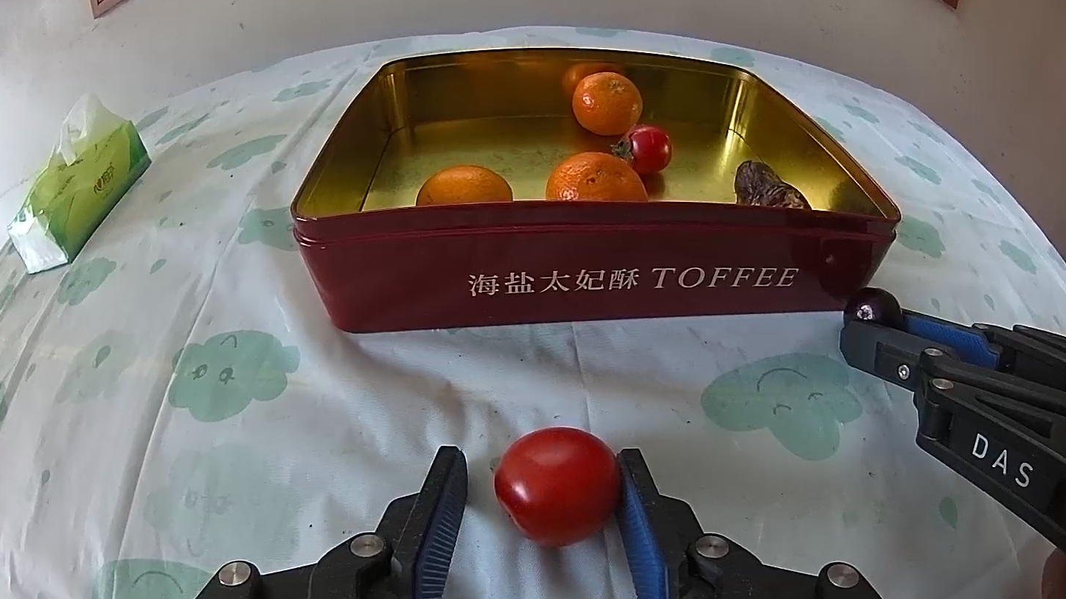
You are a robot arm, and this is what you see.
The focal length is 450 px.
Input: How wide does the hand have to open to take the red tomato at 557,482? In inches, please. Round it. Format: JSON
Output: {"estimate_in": 1}
